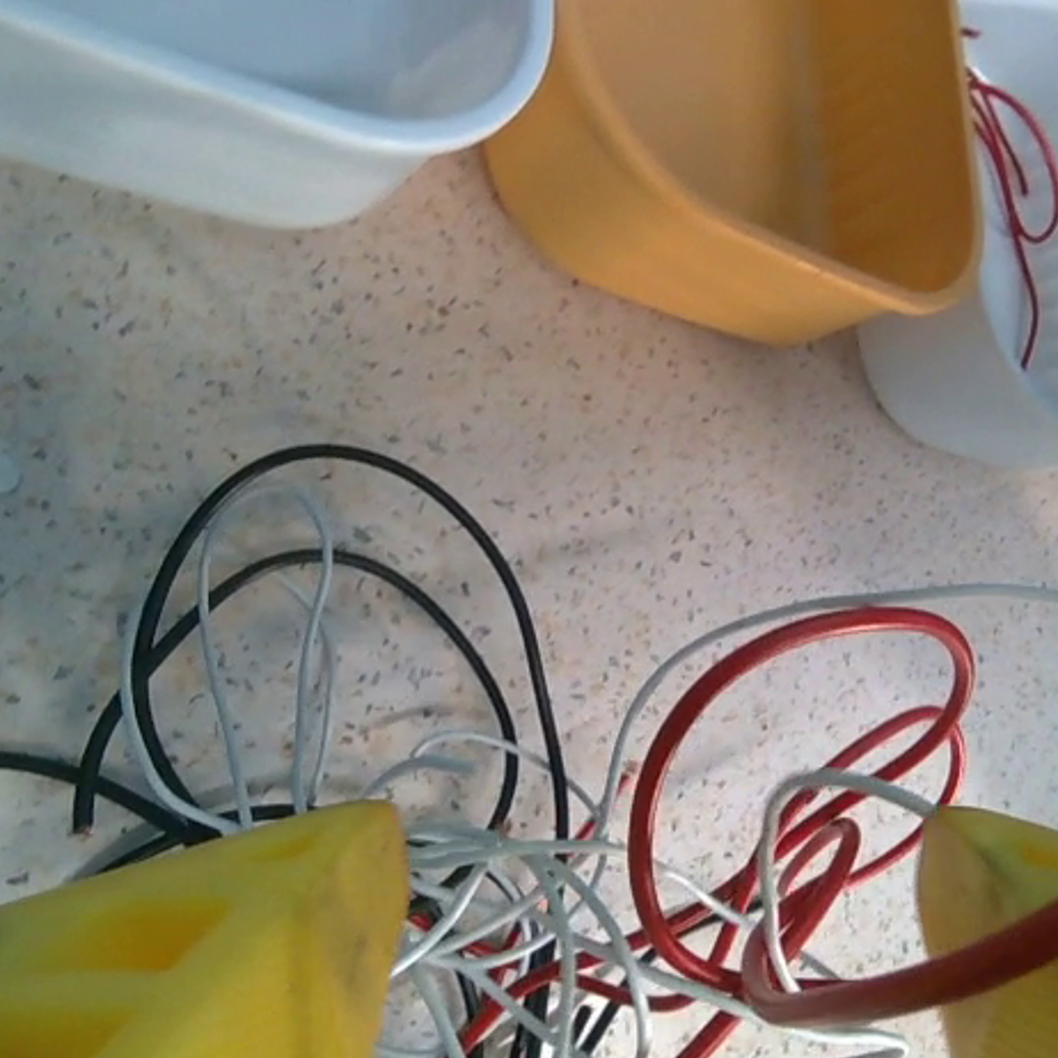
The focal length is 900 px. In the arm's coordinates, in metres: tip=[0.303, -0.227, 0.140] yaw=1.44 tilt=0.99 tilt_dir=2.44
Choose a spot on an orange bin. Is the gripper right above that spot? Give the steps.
Orange bin: pixel (736, 152)
Spot straight below the gripper: (282, 828)
Offset right in the picture ≈ 0.127 m
Offset up in the picture ≈ 0.234 m
Picture right, in the arm's axes = (cos(yaw), sin(yaw)) = (cos(1.44), sin(1.44)) = (0.130, 0.991)
Picture up, in the arm's axes = (-sin(yaw), cos(yaw)) = (-0.991, 0.130)
Move = offset right · picture right + offset up · picture up = 0.127 · (0.130, 0.991) + 0.234 · (-0.991, 0.130) = (-0.215, 0.156) m
New position = tip + move = (0.303, -0.227) + (-0.215, 0.156) = (0.088, -0.071) m
Length of the move = √((-0.215)² + 0.156²) = 0.266 m
Lined up (within 0.02 m)? 0.266 ≥ 0.02, so no
